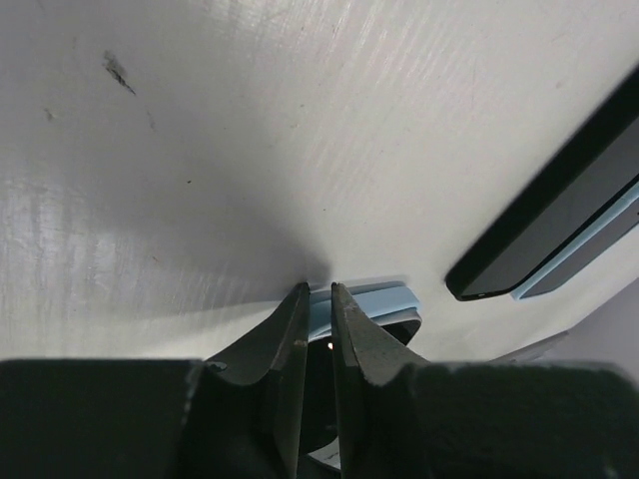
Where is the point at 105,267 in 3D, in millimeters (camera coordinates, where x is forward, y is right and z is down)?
(102, -55, 5)

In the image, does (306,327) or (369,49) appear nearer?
(369,49)

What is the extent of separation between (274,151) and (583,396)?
0.267 ft

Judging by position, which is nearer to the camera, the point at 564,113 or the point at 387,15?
the point at 387,15

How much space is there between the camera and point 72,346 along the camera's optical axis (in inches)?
4.76

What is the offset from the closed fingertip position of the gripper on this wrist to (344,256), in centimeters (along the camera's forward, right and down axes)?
(0.1, 1.2, -1.4)

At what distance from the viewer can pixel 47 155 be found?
0.074 m

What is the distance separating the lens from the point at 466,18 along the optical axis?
92 mm

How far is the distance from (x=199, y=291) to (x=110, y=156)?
5.8 centimetres

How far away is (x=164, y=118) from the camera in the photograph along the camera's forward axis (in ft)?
0.256

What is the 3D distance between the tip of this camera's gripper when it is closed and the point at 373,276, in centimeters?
3.7

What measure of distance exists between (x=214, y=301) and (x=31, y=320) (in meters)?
0.051

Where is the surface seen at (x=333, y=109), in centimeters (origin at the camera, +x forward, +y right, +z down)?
(9.5, 0.4, -3.4)

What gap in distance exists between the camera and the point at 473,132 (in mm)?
128

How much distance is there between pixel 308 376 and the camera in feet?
0.595

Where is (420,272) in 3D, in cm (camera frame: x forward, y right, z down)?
(19.4, 5.2, 1.2)

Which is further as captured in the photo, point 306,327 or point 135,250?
point 306,327

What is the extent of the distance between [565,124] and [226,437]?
16.8 cm

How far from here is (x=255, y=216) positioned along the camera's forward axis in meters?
0.111

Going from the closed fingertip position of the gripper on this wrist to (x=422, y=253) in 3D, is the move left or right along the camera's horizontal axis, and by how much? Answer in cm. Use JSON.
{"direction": "right", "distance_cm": 5.1}

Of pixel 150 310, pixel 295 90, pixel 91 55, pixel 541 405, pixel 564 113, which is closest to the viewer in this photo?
pixel 541 405

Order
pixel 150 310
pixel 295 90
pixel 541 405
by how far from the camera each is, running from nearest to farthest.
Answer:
pixel 541 405
pixel 295 90
pixel 150 310

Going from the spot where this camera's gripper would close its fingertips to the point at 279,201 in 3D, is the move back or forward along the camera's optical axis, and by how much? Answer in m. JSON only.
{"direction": "back", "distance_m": 0.039}

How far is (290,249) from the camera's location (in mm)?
131

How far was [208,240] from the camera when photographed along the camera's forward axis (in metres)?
0.111

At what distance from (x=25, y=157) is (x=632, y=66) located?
191 millimetres

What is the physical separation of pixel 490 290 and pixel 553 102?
12.7cm
